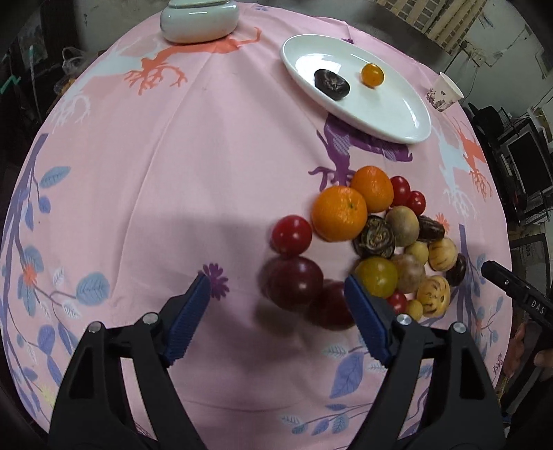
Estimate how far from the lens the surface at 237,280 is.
Around 15.5 centimetres.
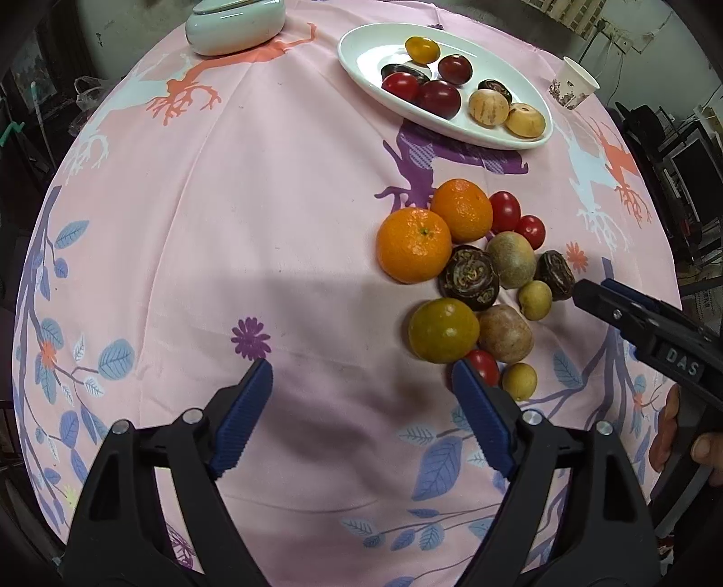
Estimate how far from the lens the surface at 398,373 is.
Around 16.4 centimetres.
